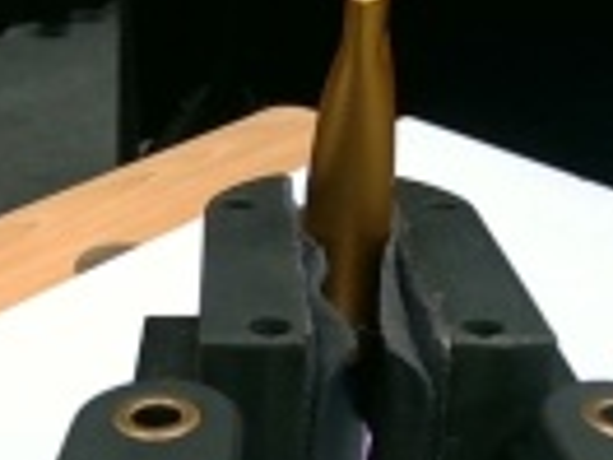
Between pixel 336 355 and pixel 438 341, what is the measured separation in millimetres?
15

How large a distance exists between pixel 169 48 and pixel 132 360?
3.937 ft

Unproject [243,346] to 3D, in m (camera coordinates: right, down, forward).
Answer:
(-0.005, 0.010, 0.082)

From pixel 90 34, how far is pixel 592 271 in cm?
239.2

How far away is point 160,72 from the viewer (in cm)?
158.1

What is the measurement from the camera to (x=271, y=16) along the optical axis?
1.383m

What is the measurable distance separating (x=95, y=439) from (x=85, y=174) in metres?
1.950

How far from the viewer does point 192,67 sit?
1592mm

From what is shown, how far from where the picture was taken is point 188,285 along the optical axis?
0.481 metres

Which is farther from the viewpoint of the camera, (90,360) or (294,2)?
(294,2)

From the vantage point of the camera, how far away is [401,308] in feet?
0.320

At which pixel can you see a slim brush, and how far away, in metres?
[350, 146], 0.106 metres

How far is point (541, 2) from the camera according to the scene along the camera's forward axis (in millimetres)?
1061

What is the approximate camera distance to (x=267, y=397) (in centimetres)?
8.3

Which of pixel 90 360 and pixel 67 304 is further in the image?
pixel 67 304

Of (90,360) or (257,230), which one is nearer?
(257,230)

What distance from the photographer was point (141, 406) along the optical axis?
3.00 inches

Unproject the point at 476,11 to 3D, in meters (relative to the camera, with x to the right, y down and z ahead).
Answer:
(0.182, -0.235, 1.125)
